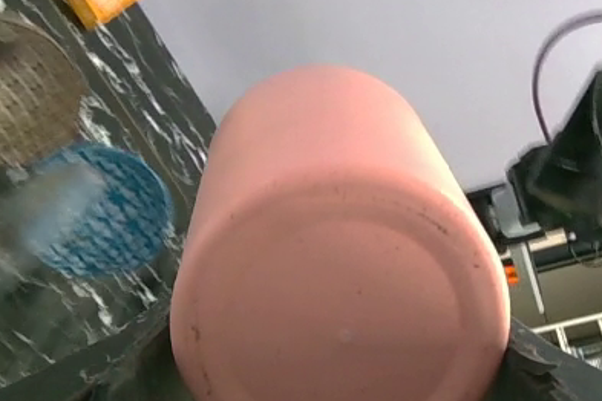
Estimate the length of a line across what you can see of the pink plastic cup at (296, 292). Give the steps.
Actual size ≈ 5.8 cm
Opposite edges: (176, 359), (465, 199)
Apparent size = √((465 - 176)² + (359 - 199)²) = 330 px
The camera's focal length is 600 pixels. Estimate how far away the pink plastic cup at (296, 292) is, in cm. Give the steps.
Depth = focal length × actual size / apparent size = 600 × 5.8 / 330 = 10.5 cm
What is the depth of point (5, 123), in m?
0.442
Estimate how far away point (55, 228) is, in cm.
35.3
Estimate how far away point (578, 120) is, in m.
0.413
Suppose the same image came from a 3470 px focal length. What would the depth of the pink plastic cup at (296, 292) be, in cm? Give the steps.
Depth = focal length × actual size / apparent size = 3470 × 5.8 / 330 = 61.0 cm
